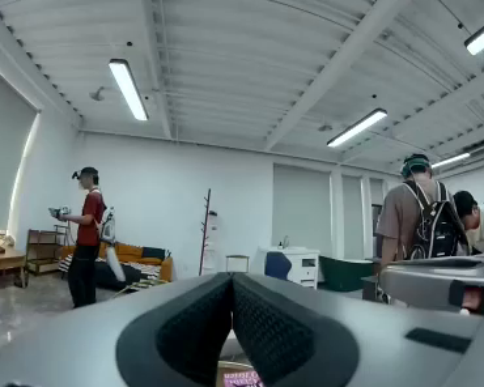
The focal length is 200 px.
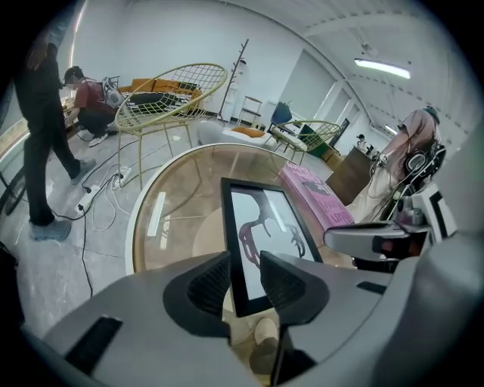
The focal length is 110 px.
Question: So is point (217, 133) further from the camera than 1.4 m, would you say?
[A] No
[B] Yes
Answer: A

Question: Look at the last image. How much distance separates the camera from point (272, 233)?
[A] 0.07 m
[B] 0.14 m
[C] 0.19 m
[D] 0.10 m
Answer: B

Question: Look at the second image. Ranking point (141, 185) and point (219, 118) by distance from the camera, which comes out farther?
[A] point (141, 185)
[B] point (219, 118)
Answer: B

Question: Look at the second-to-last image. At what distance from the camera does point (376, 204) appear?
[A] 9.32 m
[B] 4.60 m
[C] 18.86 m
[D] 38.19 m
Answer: B

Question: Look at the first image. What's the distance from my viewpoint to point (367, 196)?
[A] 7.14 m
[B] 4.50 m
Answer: B

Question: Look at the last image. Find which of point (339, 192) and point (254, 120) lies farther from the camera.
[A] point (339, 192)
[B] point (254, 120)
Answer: B

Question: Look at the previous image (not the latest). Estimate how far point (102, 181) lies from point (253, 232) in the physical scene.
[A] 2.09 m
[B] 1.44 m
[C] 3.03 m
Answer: C

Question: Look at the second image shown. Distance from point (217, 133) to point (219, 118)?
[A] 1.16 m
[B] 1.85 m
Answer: B

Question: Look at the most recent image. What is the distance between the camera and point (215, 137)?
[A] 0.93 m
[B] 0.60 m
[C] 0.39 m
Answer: A

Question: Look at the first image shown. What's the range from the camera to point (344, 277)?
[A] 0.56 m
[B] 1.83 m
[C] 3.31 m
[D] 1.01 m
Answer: C

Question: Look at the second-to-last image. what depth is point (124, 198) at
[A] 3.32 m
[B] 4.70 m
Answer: A

